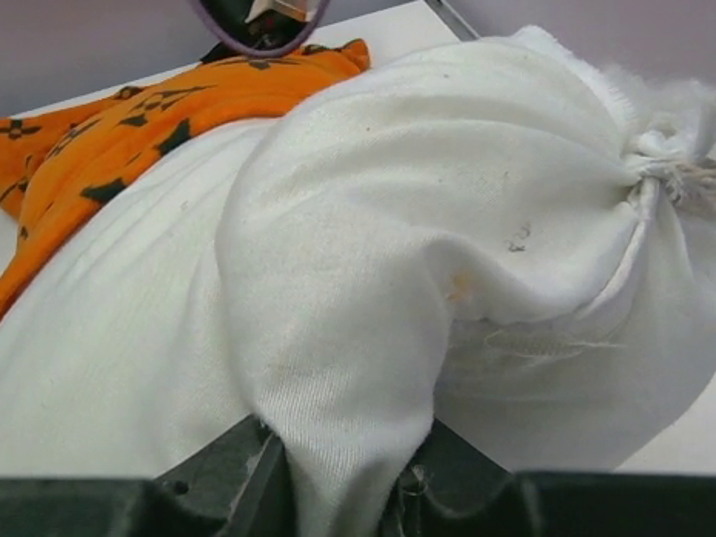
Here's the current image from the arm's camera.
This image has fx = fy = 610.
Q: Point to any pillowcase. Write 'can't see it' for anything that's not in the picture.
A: (361, 231)
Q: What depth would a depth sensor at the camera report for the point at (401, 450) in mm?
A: 83
